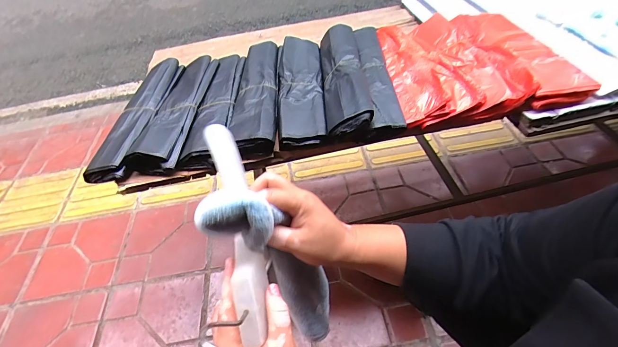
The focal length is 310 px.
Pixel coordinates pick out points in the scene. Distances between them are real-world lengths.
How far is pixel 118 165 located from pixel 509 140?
1435 millimetres

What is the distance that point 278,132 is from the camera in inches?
22.08

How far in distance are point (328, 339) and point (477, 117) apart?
65.5 cm

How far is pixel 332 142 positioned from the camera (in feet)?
1.778

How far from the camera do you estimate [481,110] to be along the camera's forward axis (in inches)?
22.21

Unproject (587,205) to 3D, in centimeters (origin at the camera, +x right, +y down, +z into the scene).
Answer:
(24.7, 2.8, 27.8)

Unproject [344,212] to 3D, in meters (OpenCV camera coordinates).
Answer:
(0.121, 0.135, 1.074)

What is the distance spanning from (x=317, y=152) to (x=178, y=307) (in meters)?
0.710

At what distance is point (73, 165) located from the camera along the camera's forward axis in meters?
1.414

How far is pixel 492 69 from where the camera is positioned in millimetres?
607

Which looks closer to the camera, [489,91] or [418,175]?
[489,91]

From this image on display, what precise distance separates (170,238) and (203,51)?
0.653m

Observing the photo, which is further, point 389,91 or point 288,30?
point 288,30

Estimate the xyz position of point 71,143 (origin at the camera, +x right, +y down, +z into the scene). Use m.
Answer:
(-1.141, -0.144, 1.504)

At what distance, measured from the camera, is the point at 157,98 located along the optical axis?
66.1 centimetres

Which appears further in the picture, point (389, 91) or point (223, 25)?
point (223, 25)

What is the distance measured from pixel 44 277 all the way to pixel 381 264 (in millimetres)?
1198

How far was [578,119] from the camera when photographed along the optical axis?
22.08 inches

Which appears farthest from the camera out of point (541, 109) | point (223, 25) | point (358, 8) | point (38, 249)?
point (358, 8)

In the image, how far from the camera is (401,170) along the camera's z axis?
4.124ft

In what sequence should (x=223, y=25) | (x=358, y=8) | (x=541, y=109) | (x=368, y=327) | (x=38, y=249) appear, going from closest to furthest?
(x=541, y=109), (x=368, y=327), (x=38, y=249), (x=223, y=25), (x=358, y=8)

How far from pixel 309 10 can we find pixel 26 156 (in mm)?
1875

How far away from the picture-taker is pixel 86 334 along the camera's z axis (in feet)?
2.952
